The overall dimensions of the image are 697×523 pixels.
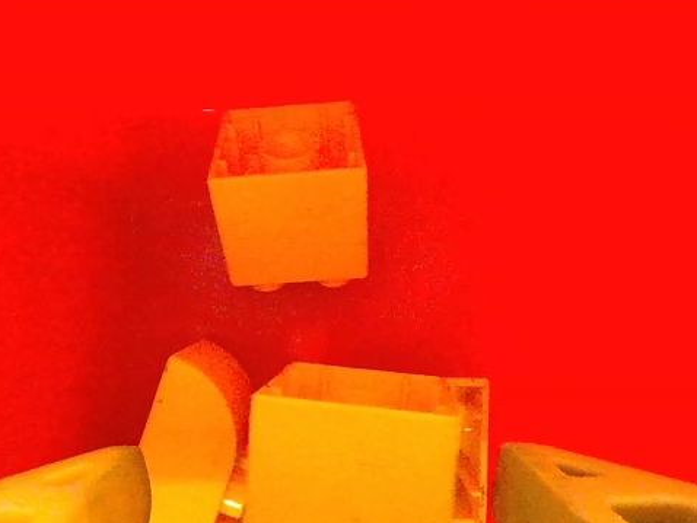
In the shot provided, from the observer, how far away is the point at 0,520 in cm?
6.7

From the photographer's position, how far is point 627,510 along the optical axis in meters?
0.073

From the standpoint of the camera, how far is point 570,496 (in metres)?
0.079

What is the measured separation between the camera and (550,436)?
5.63 inches

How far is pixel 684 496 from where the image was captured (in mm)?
74

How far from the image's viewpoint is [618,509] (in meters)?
0.073
